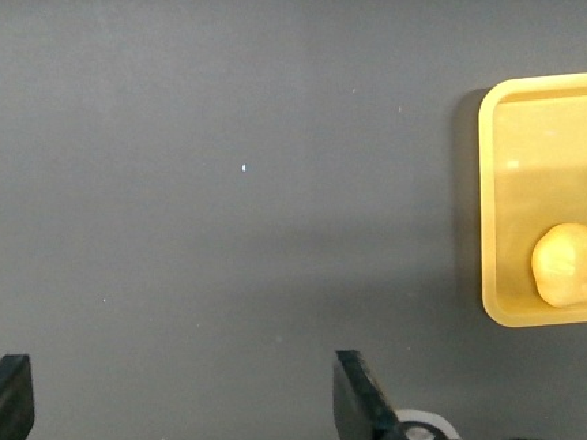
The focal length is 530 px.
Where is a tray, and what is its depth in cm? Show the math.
Position in the image: (560, 135)
Endpoints: (563, 76), (568, 322)
Span in pixels = √((568 − 563)² + (322 − 76)²) = 246 px
Actual span ≈ 26.2 cm
Distance from the camera = focal length × actual span / span in pixels = 530 × 26.2 / 246 = 56.4 cm
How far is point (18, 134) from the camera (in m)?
0.57
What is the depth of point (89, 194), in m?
0.58
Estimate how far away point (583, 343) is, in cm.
59.2
